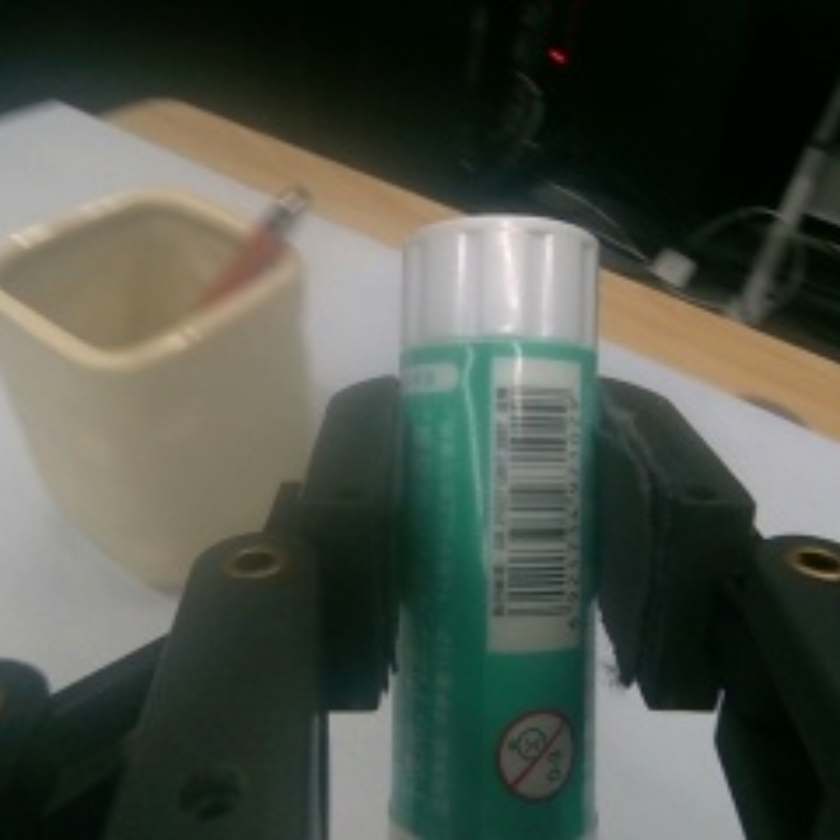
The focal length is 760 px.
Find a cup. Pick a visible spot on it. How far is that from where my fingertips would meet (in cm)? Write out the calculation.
Where the fingertips would meet: at (493, 464), depth ≈ 11.2 cm
Cup: at (159, 383), depth ≈ 20.5 cm
Ahead = object depth - fingertip depth = 20.5 - 11.2 = 9.3 cm
Right of the fingertips ≈ -8.2 cm
Down from the fingertips ≈ -1.6 cm
Total distance = √(ahead² + right² + down²) = √(9.3² + (-8.2)² + (-1.6)²) = 12.5 cm
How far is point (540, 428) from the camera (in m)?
0.08
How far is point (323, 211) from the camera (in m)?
0.51
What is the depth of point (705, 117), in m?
1.51
